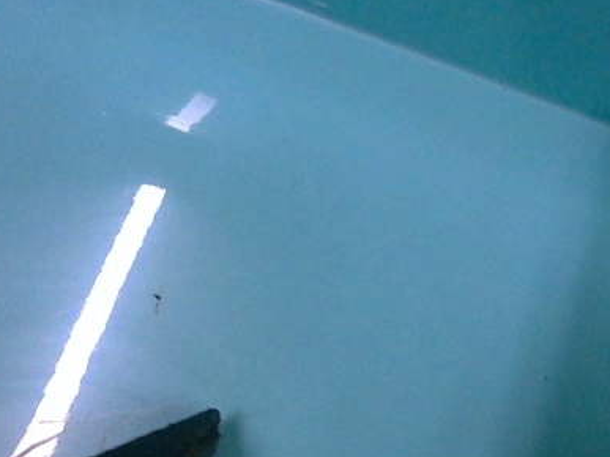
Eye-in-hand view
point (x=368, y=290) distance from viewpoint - 10.7 cm
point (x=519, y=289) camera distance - 10.6 cm
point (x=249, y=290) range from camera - 10.8 cm
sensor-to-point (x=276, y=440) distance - 10.1 cm
